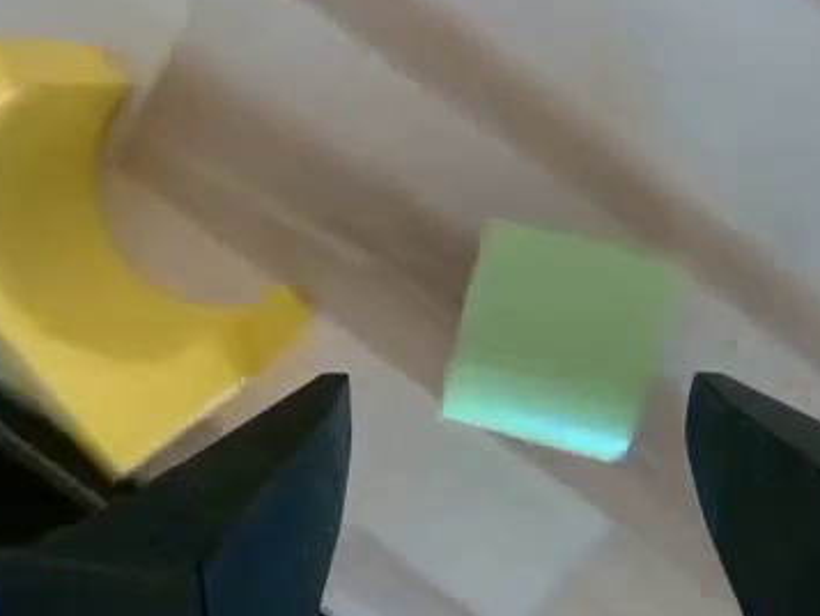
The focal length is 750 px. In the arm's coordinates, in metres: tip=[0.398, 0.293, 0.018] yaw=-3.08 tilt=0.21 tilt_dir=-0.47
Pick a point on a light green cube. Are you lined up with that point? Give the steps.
Light green cube: at (559, 341)
Where the gripper would land: (527, 397)
Gap right in the image: about 0.004 m
Gap up in the image: about 0.007 m
Image right, in the arm's axes = (cos(yaw), sin(yaw)) = (cos(-3.08), sin(-3.08)) = (-0.998, -0.062)
Image up, in the arm's axes = (-sin(yaw), cos(yaw)) = (0.062, -0.998)
Move = gap right * image right + gap up * image up = 0.004 * (-0.998, -0.062) + 0.007 * (0.062, -0.998) = (-0.004, -0.007) m
New position = tip + move = (0.398, 0.293) + (-0.004, -0.007) = (0.394, 0.286) m
Length of the move = sqrt((-0.004)^2 + (-0.007)^2) = 0.008 m
Lined up (within 0.02 m)? 0.008 < 0.02, so yes
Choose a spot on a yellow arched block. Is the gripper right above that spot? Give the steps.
Yellow arched block: at (72, 247)
Where the gripper would land: (527, 397)
Gap right in the image: about -0.080 m
Gap up in the image: about 0.019 m
Image right, in the arm's axes = (cos(yaw), sin(yaw)) = (cos(-3.08), sin(-3.08)) = (-0.998, -0.062)
Image up, in the arm's axes = (-sin(yaw), cos(yaw)) = (0.062, -0.998)
Move = gap right * image right + gap up * image up = -0.080 * (-0.998, -0.062) + 0.019 * (0.062, -0.998) = (0.081, -0.014) m
New position = tip + move = (0.398, 0.293) + (0.081, -0.014) = (0.479, 0.279) m
Length of the move = sqrt(0.081^2 + (-0.014)^2) = 0.082 m
Lined up (within 0.02 m)? 0.082 >= 0.02, so no
